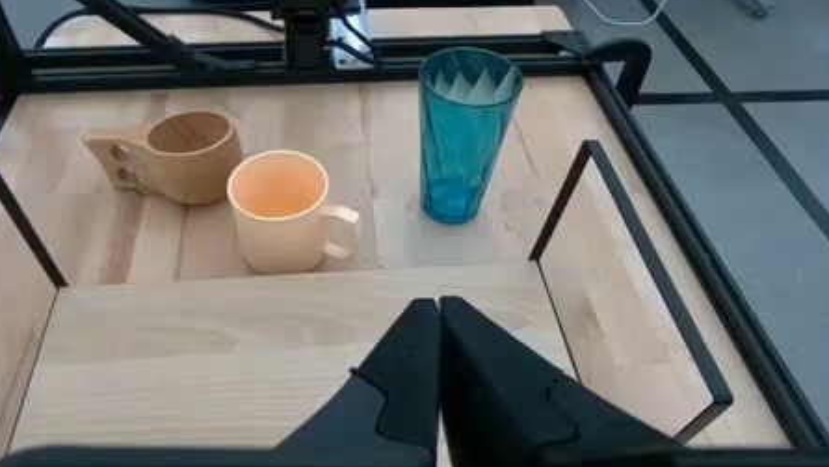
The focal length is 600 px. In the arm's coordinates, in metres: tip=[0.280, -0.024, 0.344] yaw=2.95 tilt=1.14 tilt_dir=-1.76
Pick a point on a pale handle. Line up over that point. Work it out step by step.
Pale handle: at (339, 252)
Spot straight below the gripper: below the image
Gap right in the image: about -0.044 m
Gap up in the image: about 0.298 m
Image right, in the arm's axes = (cos(yaw), sin(yaw)) = (cos(2.95), sin(2.95)) = (-0.982, 0.190)
Image up, in the arm's axes = (-sin(yaw), cos(yaw)) = (-0.190, -0.982)
Move = gap right * image right + gap up * image up = -0.044 * (-0.982, 0.190) + 0.298 * (-0.190, -0.982) = (-0.013, -0.301) m
Target = tip + move = (0.280, -0.024) + (-0.013, -0.301) = (0.267, -0.325) m
Distance to move = sqrt((-0.013)^2 + (-0.301)^2) = 0.301 m
Lined up already (within 0.02 m)? 0.301 >= 0.02, so no
